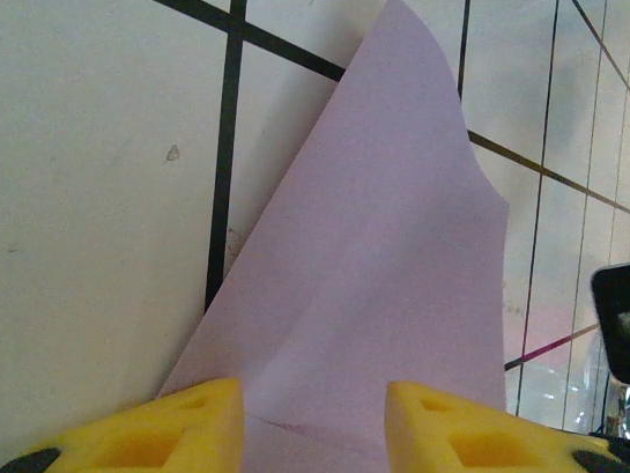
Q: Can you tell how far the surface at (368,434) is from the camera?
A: The depth is 5.3 in.
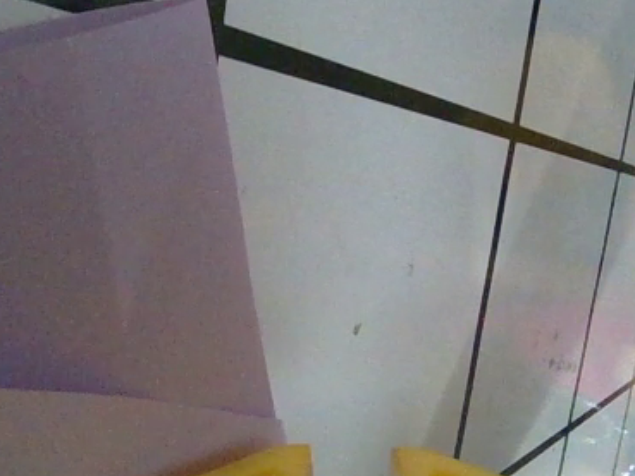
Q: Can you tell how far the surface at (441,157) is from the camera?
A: The depth is 5.5 in.
